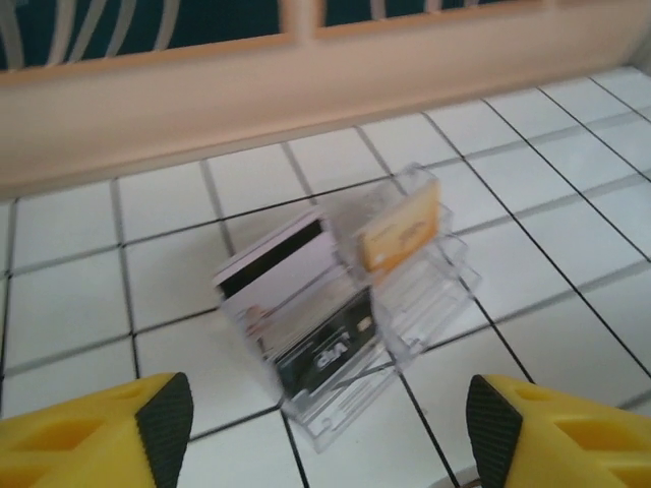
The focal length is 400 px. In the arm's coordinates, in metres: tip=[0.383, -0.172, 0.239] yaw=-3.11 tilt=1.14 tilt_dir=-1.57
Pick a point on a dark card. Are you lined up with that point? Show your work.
Dark card: pixel (328, 351)
Going straight down, the gripper lands: below the picture
Error right in the picture ≈ 0.012 m
Error up in the picture ≈ 0.088 m
Picture right, in the arm's axes = (cos(yaw), sin(yaw)) = (cos(-3.11), sin(-3.11)) = (-1.000, -0.032)
Picture up, in the arm's axes = (-sin(yaw), cos(yaw)) = (0.032, -1.000)
Move = error right × picture right + error up × picture up = 0.012 × (-1.000, -0.032) + 0.088 × (0.032, -1.000) = (-0.009, -0.088) m
Target = tip + move = (0.383, -0.172) + (-0.009, -0.088) = (0.374, -0.260) m
Distance to move = √((-0.009)² + (-0.088)²) = 0.088 m
Lined up (within 0.02 m)? 0.088 ≥ 0.02, so no
